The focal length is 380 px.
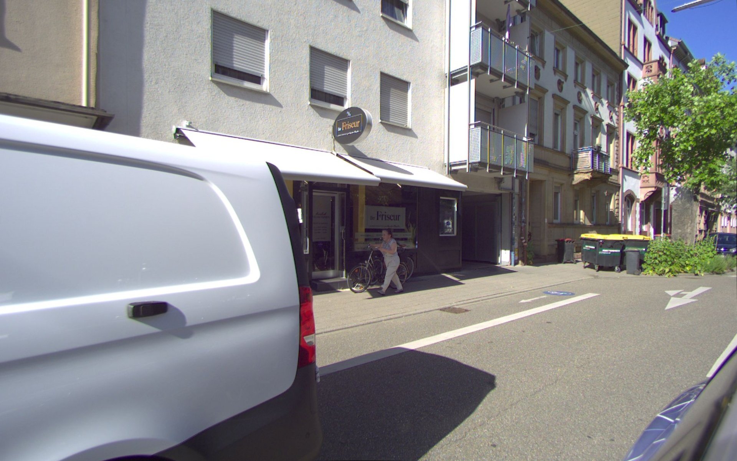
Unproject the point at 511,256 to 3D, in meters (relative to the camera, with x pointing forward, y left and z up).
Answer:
(14.84, -5.74, -1.15)

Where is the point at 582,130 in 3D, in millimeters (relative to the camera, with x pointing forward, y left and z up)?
(19542, -11221, 4735)

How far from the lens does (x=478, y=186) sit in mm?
13634

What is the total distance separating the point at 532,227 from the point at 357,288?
1145 centimetres

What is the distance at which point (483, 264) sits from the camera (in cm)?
1463

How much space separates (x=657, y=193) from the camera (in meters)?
27.2

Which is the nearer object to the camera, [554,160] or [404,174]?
[404,174]

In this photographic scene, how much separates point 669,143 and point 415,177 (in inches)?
590

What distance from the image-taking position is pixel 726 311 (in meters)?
7.00

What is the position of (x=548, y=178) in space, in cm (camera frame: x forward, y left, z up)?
(1656, -802, 198)

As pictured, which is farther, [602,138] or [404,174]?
[602,138]

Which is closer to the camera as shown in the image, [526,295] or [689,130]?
[526,295]

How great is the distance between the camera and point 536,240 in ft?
55.5

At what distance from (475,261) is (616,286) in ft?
19.6

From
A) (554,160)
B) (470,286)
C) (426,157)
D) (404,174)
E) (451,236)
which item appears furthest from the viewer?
(554,160)

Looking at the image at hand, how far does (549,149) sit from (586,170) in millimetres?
2474

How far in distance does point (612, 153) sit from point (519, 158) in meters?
13.5

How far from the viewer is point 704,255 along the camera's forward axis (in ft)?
46.8

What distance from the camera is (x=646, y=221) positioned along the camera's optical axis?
90.4 ft

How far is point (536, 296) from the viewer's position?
29.1 feet

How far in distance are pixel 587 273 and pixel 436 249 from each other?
577cm

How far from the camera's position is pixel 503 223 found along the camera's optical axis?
15053 mm

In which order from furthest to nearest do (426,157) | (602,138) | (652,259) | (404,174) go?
1. (602,138)
2. (652,259)
3. (426,157)
4. (404,174)
